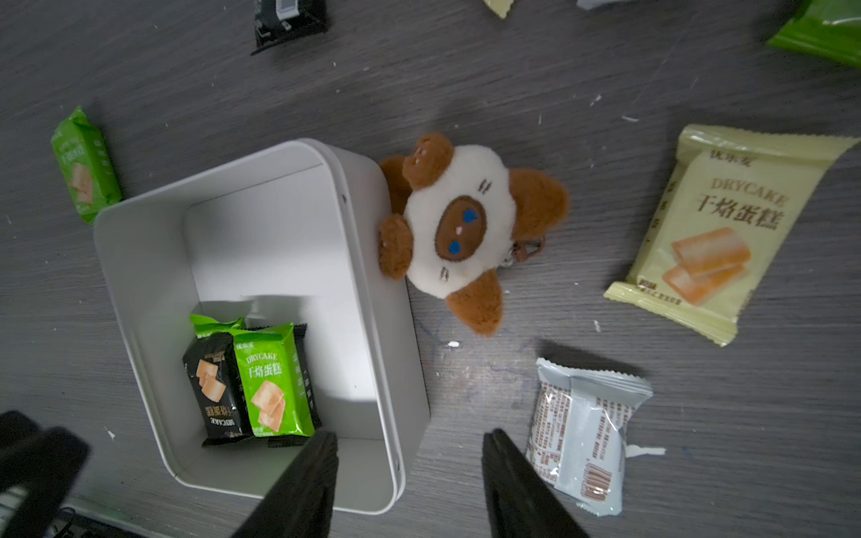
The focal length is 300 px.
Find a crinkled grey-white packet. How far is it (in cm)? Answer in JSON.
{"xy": [582, 433], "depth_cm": 16.3}
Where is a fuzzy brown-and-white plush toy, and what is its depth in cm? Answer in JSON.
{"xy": [447, 219], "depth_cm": 14.5}
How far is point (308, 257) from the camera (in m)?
0.213
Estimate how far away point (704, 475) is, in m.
0.162
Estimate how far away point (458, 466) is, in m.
0.210
